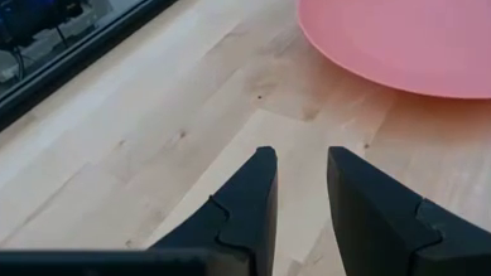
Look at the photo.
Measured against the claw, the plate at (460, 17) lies right.
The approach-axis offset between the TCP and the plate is 28.2 cm.
